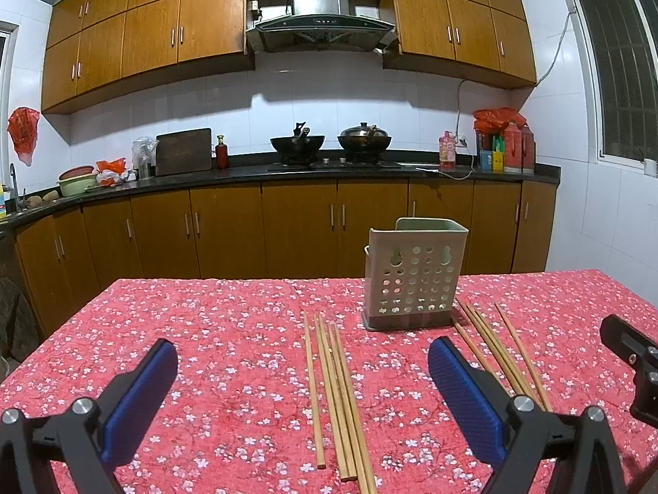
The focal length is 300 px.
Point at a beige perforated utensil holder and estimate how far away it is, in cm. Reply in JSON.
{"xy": [413, 262], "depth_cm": 36.5}
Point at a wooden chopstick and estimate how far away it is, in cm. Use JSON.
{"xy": [309, 359], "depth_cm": 34.2}
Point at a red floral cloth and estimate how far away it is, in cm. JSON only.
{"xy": [225, 479], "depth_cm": 19.3}
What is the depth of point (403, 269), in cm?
36.8
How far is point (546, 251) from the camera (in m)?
1.614
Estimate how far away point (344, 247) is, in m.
1.580
